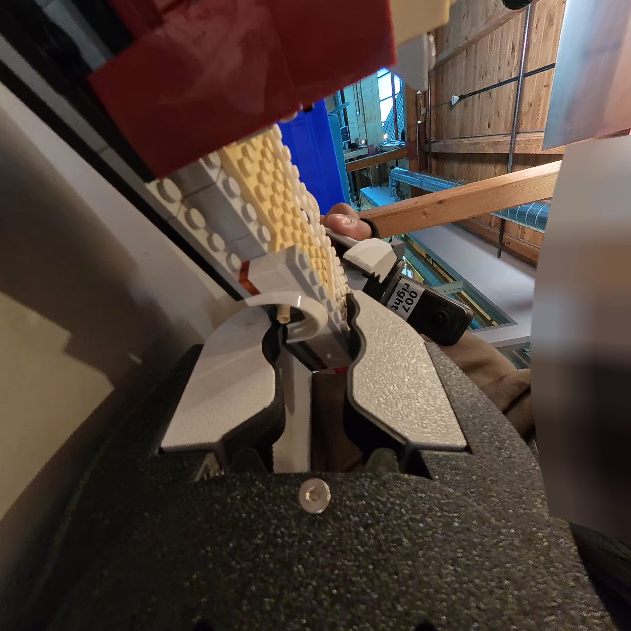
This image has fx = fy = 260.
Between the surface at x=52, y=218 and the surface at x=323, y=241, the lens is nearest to the surface at x=52, y=218.
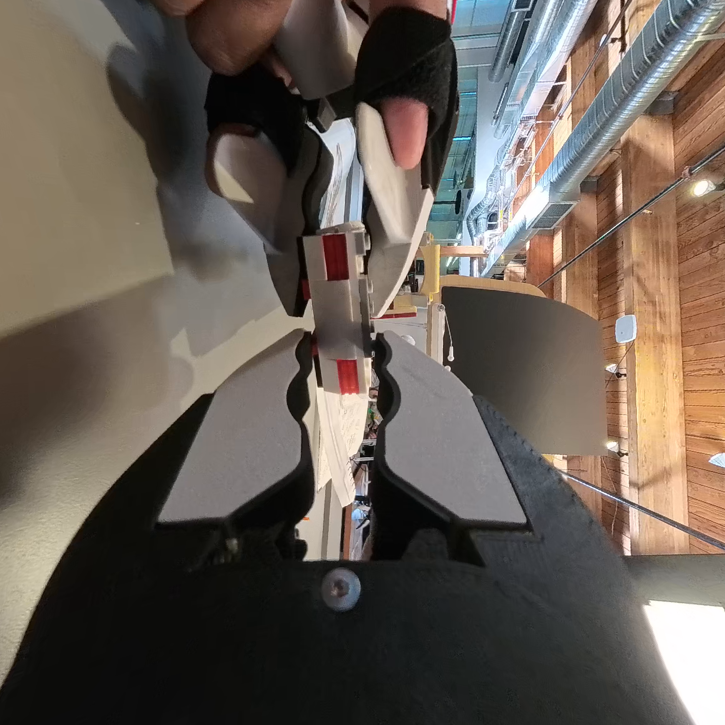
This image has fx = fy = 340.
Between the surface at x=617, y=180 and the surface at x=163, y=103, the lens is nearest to the surface at x=163, y=103.
